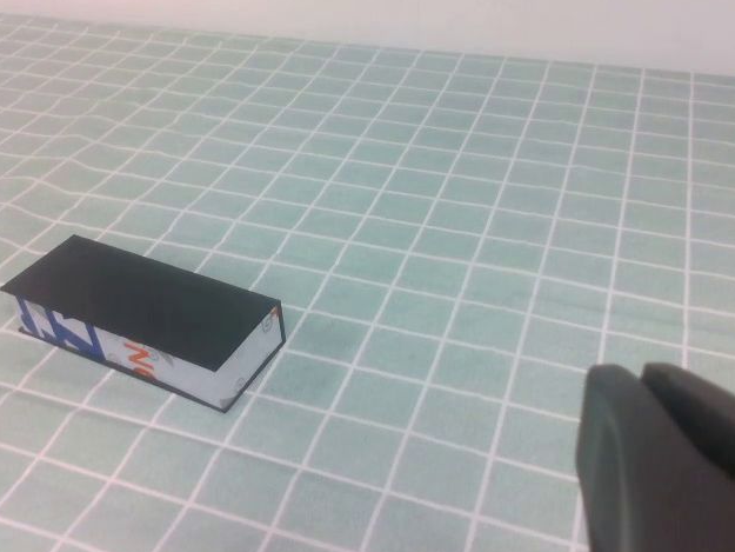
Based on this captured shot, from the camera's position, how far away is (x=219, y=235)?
0.57m

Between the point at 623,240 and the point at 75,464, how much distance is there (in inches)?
16.07

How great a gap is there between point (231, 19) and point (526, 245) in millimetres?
537

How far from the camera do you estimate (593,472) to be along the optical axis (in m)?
0.11

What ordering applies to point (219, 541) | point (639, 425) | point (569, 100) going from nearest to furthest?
point (639, 425), point (219, 541), point (569, 100)

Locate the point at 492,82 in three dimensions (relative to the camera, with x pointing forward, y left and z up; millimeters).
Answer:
(776, -134, 208)

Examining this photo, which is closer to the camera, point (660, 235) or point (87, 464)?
point (87, 464)

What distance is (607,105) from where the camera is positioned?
0.72 meters

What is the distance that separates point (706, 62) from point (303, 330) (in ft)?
1.83

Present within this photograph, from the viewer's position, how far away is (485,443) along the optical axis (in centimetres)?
40.0

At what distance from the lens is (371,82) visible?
78.4 cm

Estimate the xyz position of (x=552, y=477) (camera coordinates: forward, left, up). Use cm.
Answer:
(38.1, -9.9, -10.8)

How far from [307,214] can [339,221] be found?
1.13 inches

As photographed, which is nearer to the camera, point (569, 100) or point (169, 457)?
point (169, 457)

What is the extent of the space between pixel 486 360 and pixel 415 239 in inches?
5.50

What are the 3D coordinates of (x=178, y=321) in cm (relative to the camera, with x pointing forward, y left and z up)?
(43.0, 11.4, -2.8)

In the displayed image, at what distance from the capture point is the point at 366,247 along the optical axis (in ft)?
1.80

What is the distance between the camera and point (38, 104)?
748 mm

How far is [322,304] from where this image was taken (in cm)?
49.8

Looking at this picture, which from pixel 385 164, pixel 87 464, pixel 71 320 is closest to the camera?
pixel 87 464

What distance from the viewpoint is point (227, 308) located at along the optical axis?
437 mm

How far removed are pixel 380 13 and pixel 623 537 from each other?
0.81 metres

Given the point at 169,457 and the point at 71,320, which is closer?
the point at 169,457
